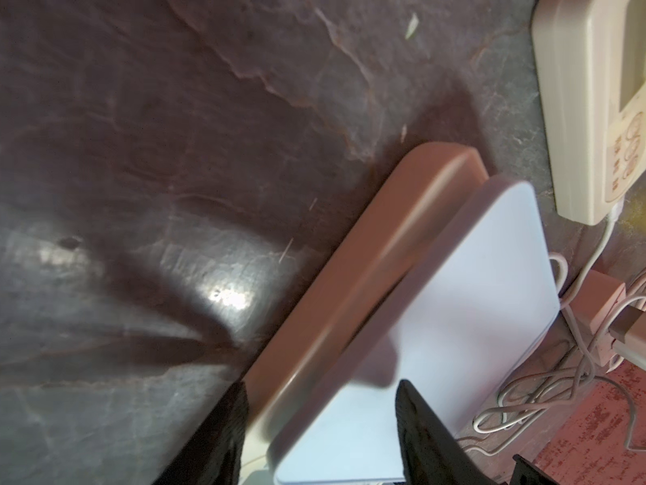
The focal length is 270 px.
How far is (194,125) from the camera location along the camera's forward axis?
6.8 centimetres

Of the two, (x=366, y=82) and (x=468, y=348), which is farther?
(x=468, y=348)

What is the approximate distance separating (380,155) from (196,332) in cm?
8.5

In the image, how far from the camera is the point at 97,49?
5.5cm

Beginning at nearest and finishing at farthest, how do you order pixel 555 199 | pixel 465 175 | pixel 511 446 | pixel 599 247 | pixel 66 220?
pixel 66 220 < pixel 465 175 < pixel 555 199 < pixel 599 247 < pixel 511 446

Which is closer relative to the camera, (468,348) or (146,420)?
(146,420)

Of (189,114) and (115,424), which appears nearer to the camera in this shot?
(189,114)

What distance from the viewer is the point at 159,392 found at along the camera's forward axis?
0.095 m

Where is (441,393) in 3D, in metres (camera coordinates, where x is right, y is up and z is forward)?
(0.054, -0.064, 0.125)

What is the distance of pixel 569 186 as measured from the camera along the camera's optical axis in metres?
0.152

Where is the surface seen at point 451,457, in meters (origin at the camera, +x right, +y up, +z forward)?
(0.030, -0.047, 0.064)

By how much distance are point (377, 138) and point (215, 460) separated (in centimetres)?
9.9

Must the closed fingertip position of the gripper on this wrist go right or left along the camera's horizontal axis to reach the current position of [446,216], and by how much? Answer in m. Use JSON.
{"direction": "right", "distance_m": 0.043}

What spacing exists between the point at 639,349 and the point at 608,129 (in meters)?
0.256

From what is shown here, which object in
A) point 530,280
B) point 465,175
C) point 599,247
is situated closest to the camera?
point 465,175

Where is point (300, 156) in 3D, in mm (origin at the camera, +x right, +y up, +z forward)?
(-7, 25, 84)

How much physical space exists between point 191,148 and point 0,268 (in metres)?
0.050

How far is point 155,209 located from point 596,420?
0.997 meters

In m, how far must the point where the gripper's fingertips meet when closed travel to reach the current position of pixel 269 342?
0.026

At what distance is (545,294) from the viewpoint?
133 millimetres

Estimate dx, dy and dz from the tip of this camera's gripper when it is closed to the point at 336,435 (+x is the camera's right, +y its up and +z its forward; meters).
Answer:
(0.005, -0.014, 0.001)

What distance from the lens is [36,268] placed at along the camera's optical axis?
65mm

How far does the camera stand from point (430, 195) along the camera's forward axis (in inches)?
3.46

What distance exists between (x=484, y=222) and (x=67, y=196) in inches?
4.39

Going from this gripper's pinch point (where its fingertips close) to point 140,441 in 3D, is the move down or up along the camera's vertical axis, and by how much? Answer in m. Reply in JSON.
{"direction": "down", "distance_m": 0.018}

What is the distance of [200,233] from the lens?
0.260ft

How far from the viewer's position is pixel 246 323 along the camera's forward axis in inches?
3.93
